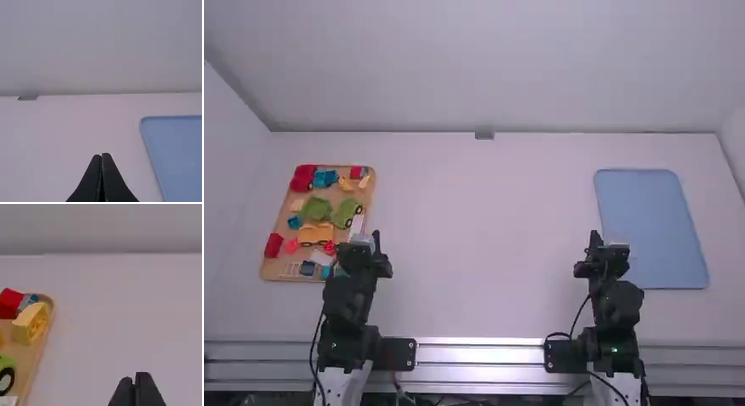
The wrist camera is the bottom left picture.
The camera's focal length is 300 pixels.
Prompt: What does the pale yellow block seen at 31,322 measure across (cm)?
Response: 3.7 cm.

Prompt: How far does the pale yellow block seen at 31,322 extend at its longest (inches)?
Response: 2.3 in.

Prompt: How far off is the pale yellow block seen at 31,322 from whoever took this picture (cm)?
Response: 35.2 cm.

